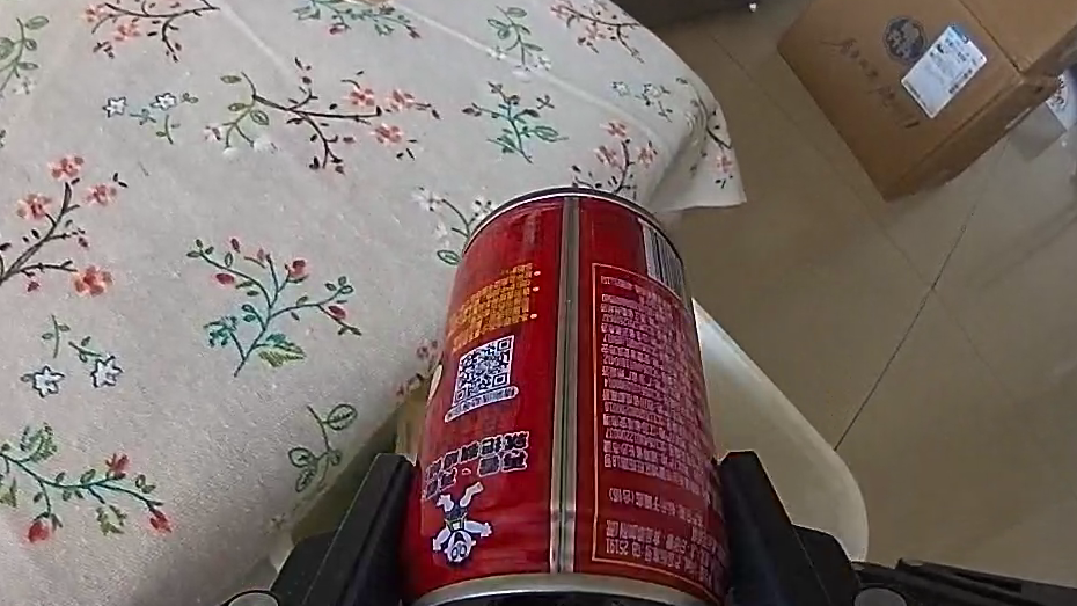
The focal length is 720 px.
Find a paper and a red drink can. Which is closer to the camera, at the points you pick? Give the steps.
Paper: at (949, 64), depth ≈ 90.5 cm
Red drink can: at (563, 556), depth ≈ 7.8 cm
Comparison: 7.8 < 90.5
Closer to the camera: red drink can
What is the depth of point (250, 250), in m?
0.209
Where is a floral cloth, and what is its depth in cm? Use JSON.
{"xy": [42, 284], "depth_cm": 17.1}
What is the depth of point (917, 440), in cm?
81.4
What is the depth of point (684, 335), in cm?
11.2
